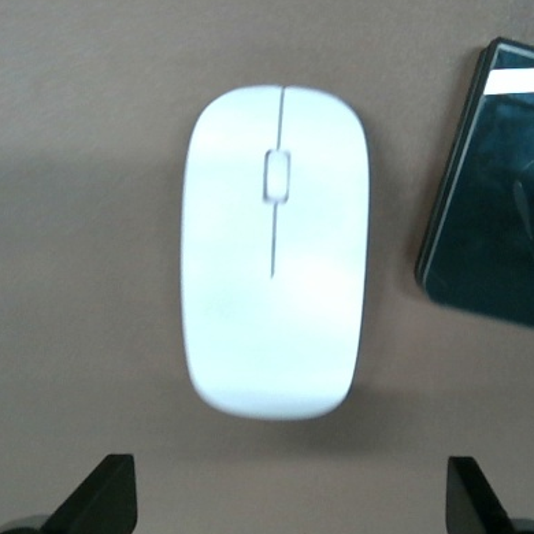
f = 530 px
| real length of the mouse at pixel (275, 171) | 0.11 metres |
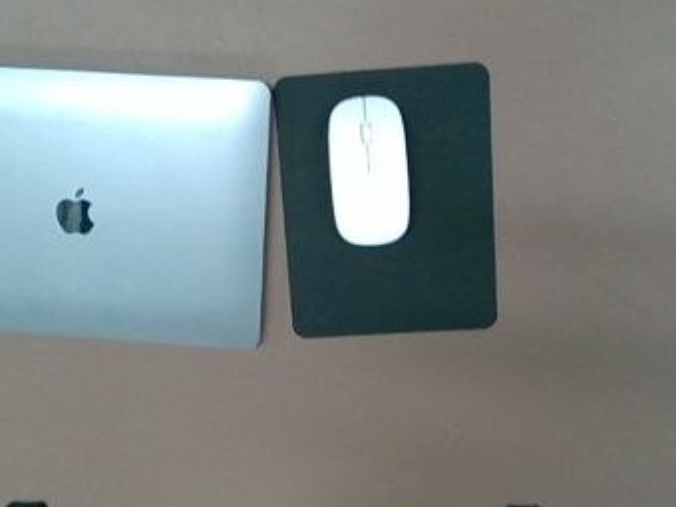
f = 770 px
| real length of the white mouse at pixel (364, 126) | 0.11 metres |
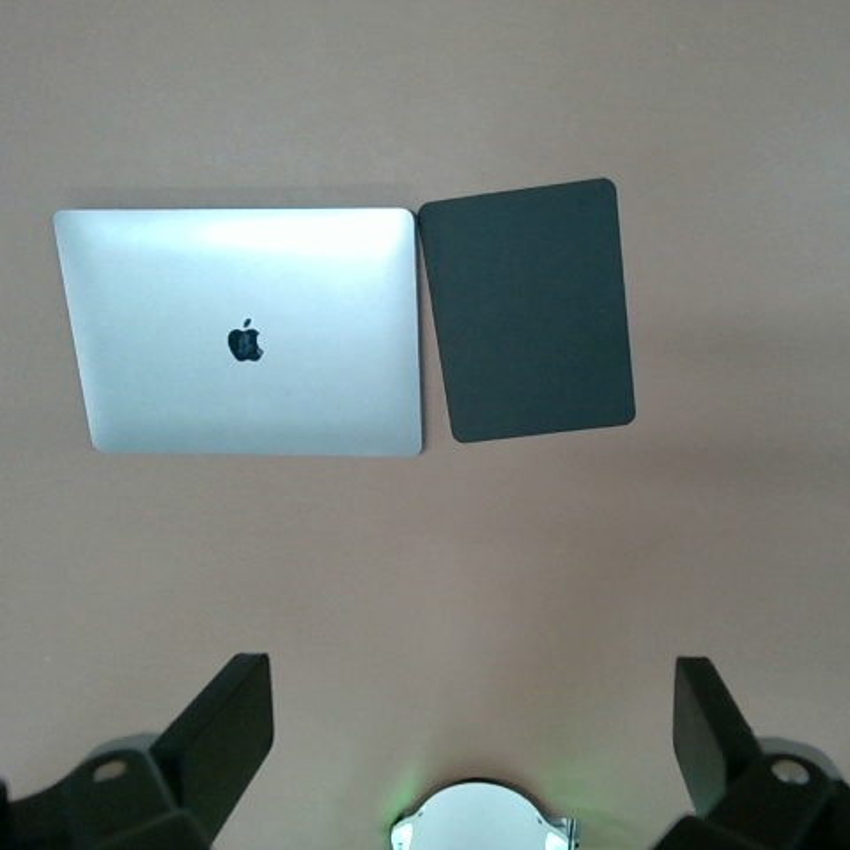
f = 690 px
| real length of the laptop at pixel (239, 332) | 0.30 metres |
